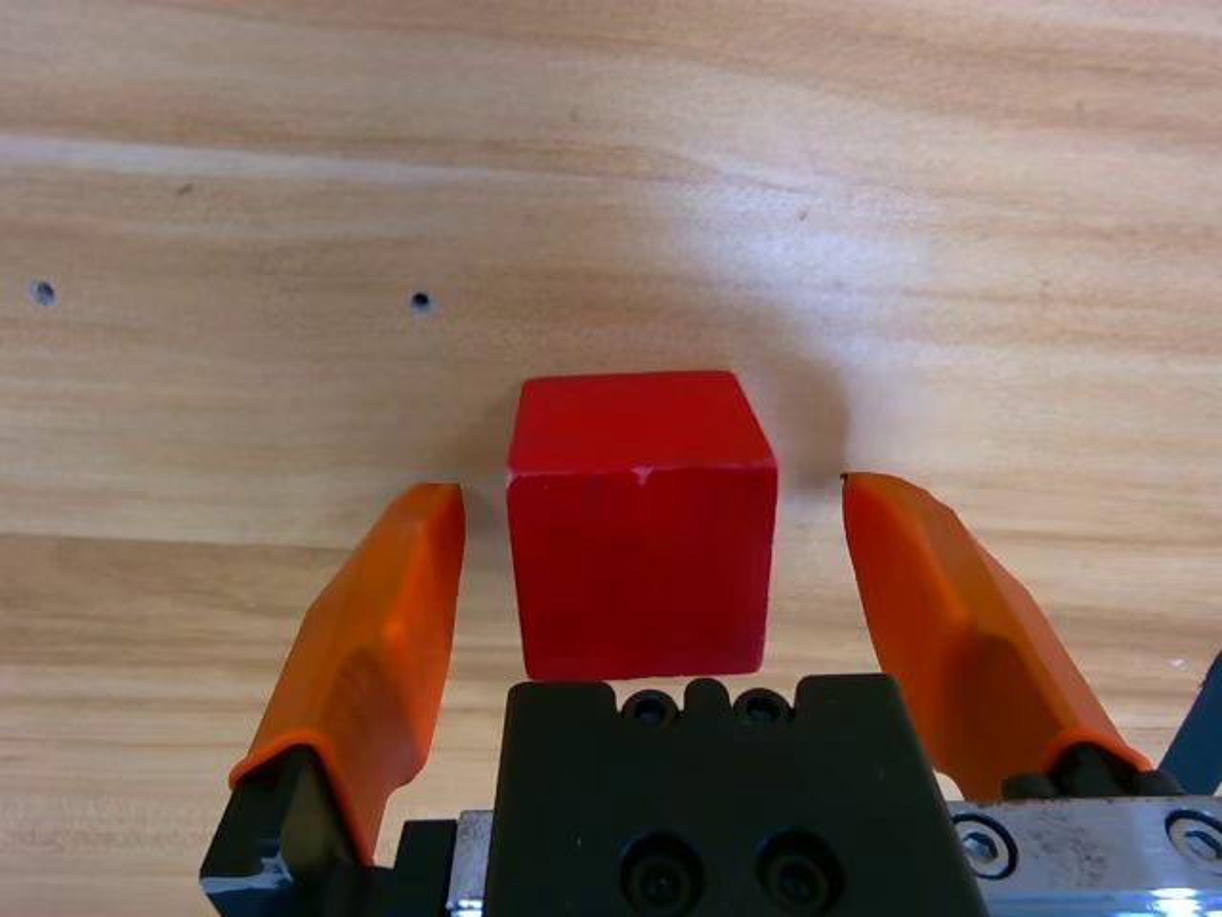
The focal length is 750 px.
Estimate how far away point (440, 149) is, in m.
0.12
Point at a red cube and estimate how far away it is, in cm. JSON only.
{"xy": [642, 472], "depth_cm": 10.5}
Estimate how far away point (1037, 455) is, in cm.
15.5
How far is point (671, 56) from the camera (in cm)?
12.0
